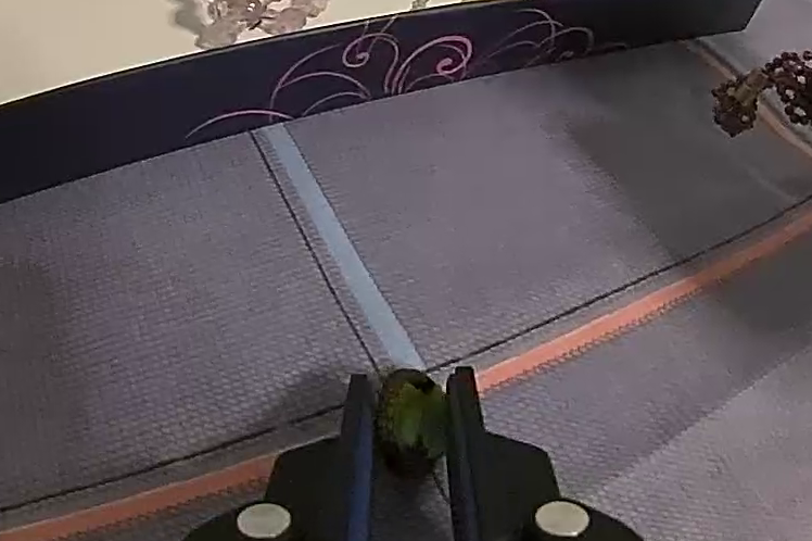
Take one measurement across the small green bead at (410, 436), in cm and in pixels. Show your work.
Real span ~ 2.1 cm
Endpoints: (410, 369), (410, 476)
Apparent span = 476 - 369 = 107 px
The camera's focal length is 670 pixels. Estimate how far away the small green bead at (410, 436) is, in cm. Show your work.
Depth = focal length * real span / apparent span = 670 * 2.1 / 107 = 13.1 cm
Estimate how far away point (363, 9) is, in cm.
21.4
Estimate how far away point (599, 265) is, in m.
0.161
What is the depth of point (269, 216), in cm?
16.0
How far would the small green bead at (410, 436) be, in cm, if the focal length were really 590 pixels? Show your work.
Depth = focal length * real span / apparent span = 590 * 2.1 / 107 = 11.6 cm
